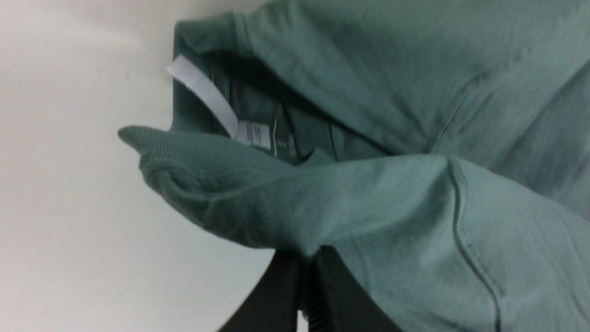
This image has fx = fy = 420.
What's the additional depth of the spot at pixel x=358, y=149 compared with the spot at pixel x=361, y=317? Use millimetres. Estimated 157 millimetres.
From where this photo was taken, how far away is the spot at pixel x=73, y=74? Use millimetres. The camera is 222 millimetres from the spot at pixel x=73, y=74.
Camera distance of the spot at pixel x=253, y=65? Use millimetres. I'd estimate 220 millimetres.
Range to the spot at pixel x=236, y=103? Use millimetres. About 221 millimetres from the camera.
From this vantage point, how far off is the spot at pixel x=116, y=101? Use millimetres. Close to 228 millimetres.
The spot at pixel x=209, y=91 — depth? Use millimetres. Depth: 207 millimetres.
